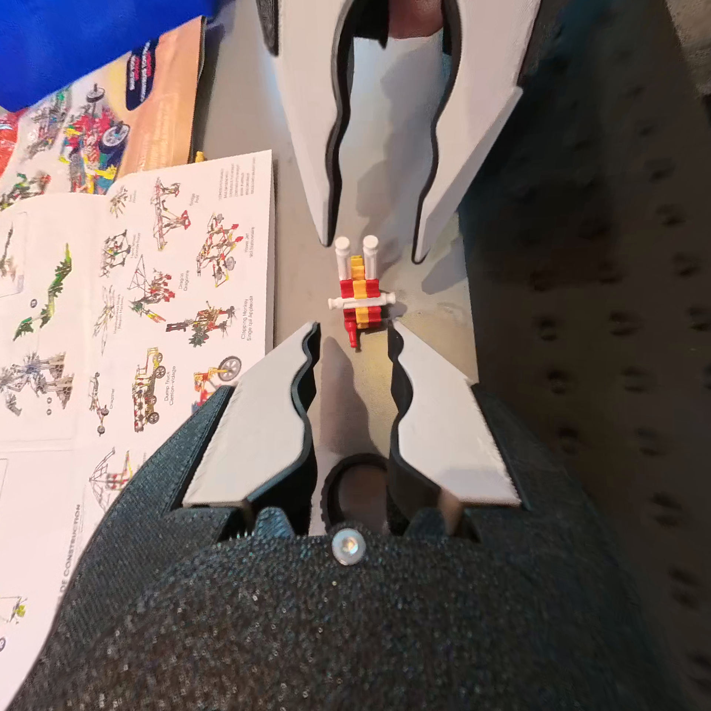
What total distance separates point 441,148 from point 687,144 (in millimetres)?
107

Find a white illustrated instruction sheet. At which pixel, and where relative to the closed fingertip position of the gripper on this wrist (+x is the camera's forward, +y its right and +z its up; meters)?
(134, 288), offset (0.042, -0.143, 0.028)

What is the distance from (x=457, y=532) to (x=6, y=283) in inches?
13.63

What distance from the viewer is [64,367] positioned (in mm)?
207

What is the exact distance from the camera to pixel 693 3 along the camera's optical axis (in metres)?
0.967

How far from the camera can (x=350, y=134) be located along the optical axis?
195 millimetres

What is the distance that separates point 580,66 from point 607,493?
189 mm

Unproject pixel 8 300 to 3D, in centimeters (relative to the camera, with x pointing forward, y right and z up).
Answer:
(22.7, -26.4, 4.2)

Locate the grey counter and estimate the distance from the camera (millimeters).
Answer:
[246, 96], 230 millimeters

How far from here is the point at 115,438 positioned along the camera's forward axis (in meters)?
0.175

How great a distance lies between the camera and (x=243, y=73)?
9.36 inches

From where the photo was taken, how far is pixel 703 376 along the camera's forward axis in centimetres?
10.3

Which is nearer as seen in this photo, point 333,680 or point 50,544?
point 333,680

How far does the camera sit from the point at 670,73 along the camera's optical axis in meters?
0.129

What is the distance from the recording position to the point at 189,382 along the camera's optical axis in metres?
0.170

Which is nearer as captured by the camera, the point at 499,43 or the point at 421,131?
the point at 499,43

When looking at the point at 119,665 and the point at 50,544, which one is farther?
the point at 50,544

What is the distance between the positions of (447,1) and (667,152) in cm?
10.8

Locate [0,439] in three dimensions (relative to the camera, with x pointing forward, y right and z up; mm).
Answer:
(215, -256, -60)
